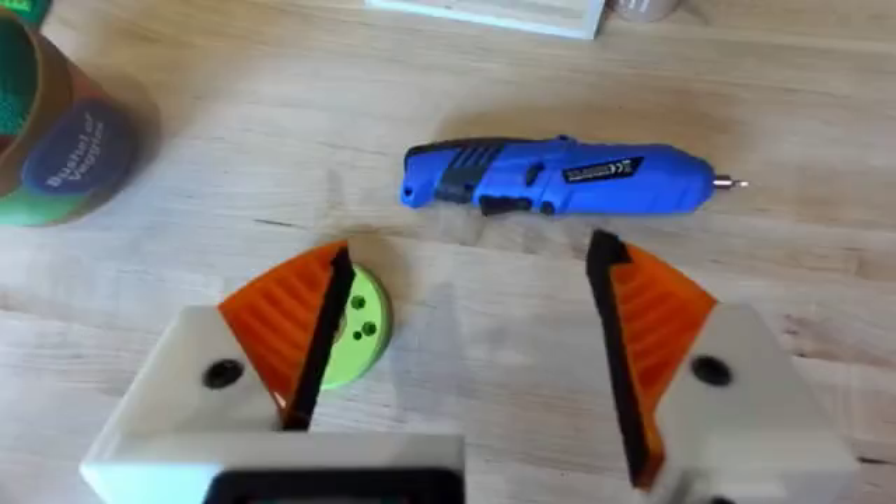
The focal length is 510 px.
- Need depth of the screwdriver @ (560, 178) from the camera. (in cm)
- Approximately 33 centimeters.
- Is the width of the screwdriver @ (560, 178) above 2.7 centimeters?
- Yes.
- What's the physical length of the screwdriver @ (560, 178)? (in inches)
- Approximately 8 inches.
